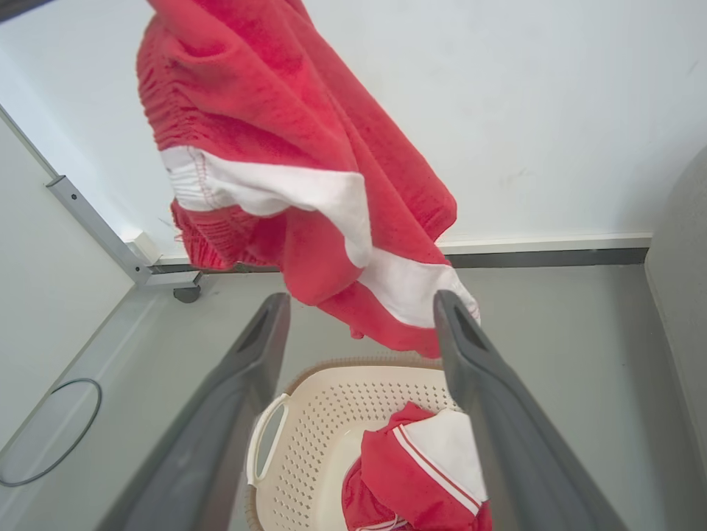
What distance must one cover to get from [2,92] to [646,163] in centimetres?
120.8

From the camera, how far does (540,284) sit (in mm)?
679

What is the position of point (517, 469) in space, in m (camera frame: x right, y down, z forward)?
(0.029, 0.036, 0.059)

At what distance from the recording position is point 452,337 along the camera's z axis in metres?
0.094

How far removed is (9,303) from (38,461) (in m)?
0.349

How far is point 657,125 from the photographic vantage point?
497mm

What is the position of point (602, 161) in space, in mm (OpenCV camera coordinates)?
(394, -167, 553)

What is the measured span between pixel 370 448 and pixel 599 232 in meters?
0.550

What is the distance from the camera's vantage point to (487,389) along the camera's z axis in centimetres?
7.6

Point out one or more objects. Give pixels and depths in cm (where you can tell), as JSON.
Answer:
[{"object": "hanging garment", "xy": [286, 118]}, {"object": "cream basket", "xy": [329, 420], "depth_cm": 56.1}]

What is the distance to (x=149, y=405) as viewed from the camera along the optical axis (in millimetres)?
776

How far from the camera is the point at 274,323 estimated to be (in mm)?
103

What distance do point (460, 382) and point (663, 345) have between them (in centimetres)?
62.0

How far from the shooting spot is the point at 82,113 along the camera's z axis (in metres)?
0.811

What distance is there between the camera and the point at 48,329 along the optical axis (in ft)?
2.587

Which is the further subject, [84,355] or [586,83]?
[84,355]

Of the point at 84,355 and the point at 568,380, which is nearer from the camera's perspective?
the point at 568,380

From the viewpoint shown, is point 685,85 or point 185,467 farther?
point 685,85
